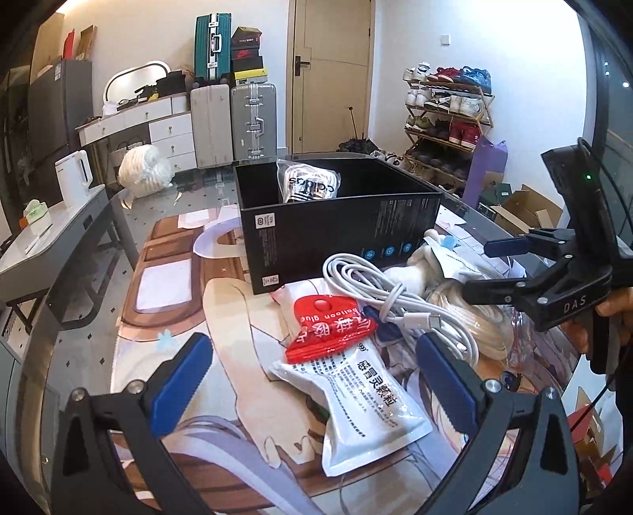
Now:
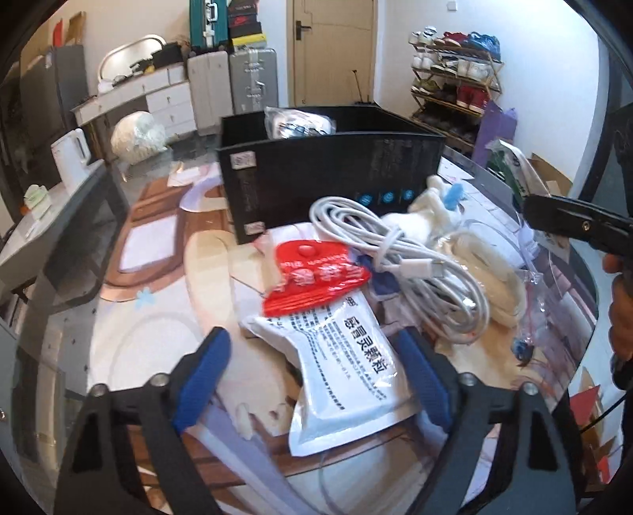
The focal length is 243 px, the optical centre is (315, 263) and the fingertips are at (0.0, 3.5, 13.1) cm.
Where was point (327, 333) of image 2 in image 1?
[344, 375]
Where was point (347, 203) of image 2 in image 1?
[354, 259]
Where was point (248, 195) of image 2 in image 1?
[267, 252]
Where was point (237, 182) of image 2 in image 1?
[258, 240]
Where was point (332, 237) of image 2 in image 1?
[342, 292]
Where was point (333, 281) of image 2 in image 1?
[346, 332]
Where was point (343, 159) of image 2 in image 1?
[352, 220]
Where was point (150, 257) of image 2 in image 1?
[167, 300]
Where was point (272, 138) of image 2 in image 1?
[284, 192]
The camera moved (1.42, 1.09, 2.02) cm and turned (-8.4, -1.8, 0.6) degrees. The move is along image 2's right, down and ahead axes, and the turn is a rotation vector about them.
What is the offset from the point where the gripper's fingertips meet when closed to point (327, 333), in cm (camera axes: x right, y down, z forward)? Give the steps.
In image 1: (344, 375)
Lens distortion: small
Without the rotation = (344, 375) rotated by (8.4, 1.8, -0.6) degrees = (351, 334)
Parallax in x = 351 − 327 = 24 px
Pixels from centre = 351 − 315 = 36 px
Depth = (focal length × move right − pixels from centre × move ahead) / parallax = (243 × 1.42 − 36 × 2.02) / 24 = (345.06 − 72.72) / 24 = 272.34 / 24 = 11.3 cm
Right of the camera = (x − centre x) × depth / focal length = (327 − 315) × 11.3 / 243 = 0.6 cm
Down from the camera = (y − centre y) × depth / focal length = (333 − 263) × 11.3 / 243 = 3.3 cm
Offset = (right, down, depth) − fingertips = (0.6, 3.3, 11.3) − (0.0, 3.5, 13.1) = (0.6, -0.2, -1.8) cm
Between the fingers? yes
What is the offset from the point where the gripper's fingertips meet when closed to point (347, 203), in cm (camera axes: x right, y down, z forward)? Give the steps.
In image 1: (354, 259)
Lens distortion: too large to triangulate
Depth ≈ 16.9 cm
Right of the camera = (x − centre x) × depth / focal length = (347 − 315) × 16.9 / 243 = 2.2 cm
Down from the camera = (y − centre y) × depth / focal length = (203 − 263) × 16.9 / 243 = -4.2 cm
Offset = (right, down, depth) − fingertips = (2.2, -4.2, 16.9) − (0.0, 3.5, 13.1) = (2.2, -7.7, 3.8) cm
Between the fingers? no
